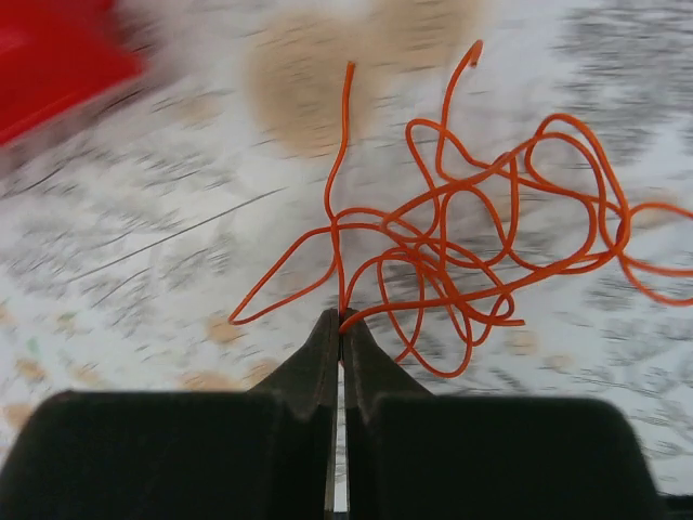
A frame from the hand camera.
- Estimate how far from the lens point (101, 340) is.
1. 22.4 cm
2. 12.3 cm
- 1. 22.4 cm
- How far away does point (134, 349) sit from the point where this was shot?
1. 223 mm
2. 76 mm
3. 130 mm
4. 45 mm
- 1. 223 mm
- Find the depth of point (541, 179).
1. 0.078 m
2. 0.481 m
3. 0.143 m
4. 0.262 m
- 3. 0.143 m
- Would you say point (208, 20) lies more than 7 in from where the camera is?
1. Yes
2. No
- 2. No
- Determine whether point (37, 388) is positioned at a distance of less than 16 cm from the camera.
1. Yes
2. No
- 2. No
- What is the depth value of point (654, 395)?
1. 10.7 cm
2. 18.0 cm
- 2. 18.0 cm
